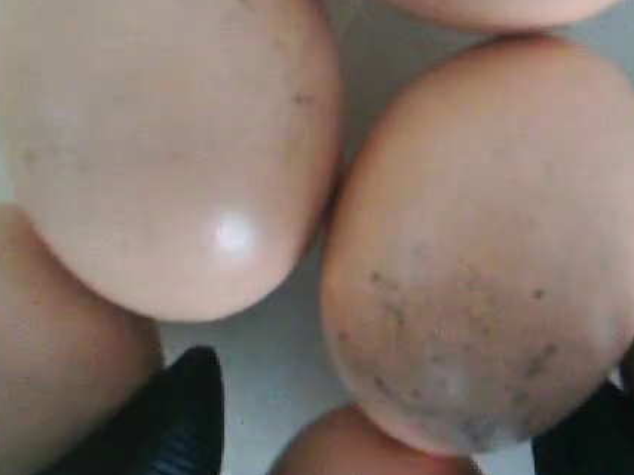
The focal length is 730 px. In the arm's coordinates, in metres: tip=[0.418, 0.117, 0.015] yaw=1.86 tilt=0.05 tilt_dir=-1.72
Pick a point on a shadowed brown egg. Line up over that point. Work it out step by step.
Shadowed brown egg: pixel (24, 359)
Going straight down, the gripper lands at: (380, 398)
Offset right in the image ≈ -0.042 m
Offset up in the image ≈ 0.022 m
Image right, in the arm's axes = (cos(yaw), sin(yaw)) = (cos(1.86), sin(1.86)) = (-0.285, 0.958)
Image up, in the arm's axes = (-sin(yaw), cos(yaw)) = (-0.958, -0.285)
Move = offset right · image right + offset up · image up = -0.042 · (-0.285, 0.958) + 0.022 · (-0.958, -0.285) = (-0.009, -0.047) m
New position = tip + move = (0.418, 0.117) + (-0.009, -0.047) = (0.409, 0.070) m
Length of the move = √((-0.009)² + (-0.047)²) = 0.048 m
Lined up already (within 0.02 m)? 0.048 ≥ 0.02, so no
